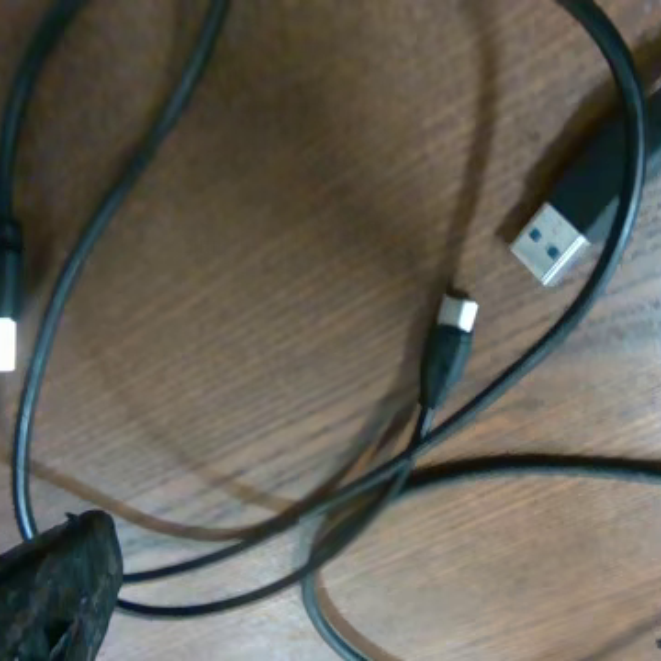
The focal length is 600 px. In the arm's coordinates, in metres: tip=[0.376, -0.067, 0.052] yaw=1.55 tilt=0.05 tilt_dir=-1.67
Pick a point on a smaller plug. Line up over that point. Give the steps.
Smaller plug: at (450, 333)
Going straight down, the gripper lands at: (423, 378)
Error right in the image ≈ 0.007 m
Error up in the image ≈ 0.012 m
Image right, in the arm's axes = (cos(yaw), sin(yaw)) = (cos(1.55), sin(1.55)) = (0.021, 1.000)
Image up, in the arm's axes = (-sin(yaw), cos(yaw)) = (-1.000, 0.021)
Move = error right × image right + error up × image up = 0.007 × (0.021, 1.000) + 0.012 × (-1.000, 0.021) = (-0.012, 0.007) m
Goal = tip + move = (0.376, -0.067) + (-0.012, 0.007) = (0.364, -0.060) m
Length of the move = √((-0.012)² + 0.007²) = 0.014 m
Lined up already (within 0.02 m)? 0.014 < 0.02, so yes
